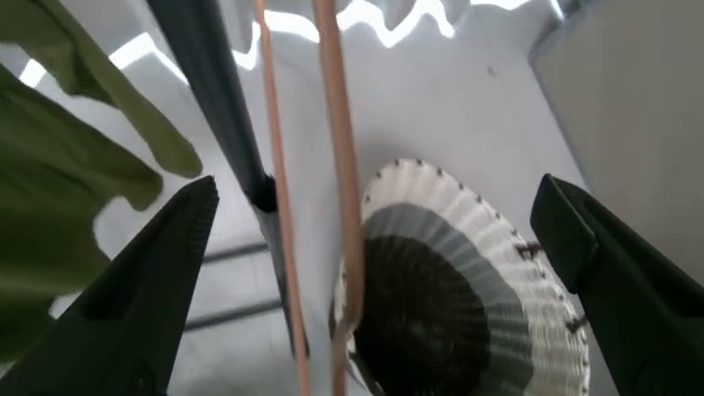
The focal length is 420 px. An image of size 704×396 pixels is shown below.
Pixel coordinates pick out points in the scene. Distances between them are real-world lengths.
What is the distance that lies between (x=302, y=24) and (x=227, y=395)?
97.4 cm

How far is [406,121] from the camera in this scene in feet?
3.972

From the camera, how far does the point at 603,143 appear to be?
1166mm

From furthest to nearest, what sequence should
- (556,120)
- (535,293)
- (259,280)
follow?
(556,120)
(259,280)
(535,293)

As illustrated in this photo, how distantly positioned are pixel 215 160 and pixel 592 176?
3.434 ft

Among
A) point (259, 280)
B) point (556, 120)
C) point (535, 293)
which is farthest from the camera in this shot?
point (556, 120)

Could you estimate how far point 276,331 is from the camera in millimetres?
1007

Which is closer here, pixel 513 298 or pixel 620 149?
pixel 513 298

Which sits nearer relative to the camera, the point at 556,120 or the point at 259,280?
the point at 259,280

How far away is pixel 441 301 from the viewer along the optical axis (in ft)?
3.128

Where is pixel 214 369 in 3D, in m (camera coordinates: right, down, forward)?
(-0.317, 0.393, 0.964)

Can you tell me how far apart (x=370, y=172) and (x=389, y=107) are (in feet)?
0.679

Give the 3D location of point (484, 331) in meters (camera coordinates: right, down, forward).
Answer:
(0.283, 0.285, 0.908)

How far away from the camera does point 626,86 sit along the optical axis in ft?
3.509

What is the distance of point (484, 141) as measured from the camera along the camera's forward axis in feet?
4.030

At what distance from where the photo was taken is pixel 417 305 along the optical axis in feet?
3.135

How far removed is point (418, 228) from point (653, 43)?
0.705 m

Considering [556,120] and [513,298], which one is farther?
[556,120]

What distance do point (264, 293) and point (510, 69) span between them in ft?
3.235

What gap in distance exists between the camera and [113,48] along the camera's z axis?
1063 millimetres

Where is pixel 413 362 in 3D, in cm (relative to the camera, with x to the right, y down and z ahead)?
(13.4, 36.0, 92.8)

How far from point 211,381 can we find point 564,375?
0.730 meters

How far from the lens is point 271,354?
994mm
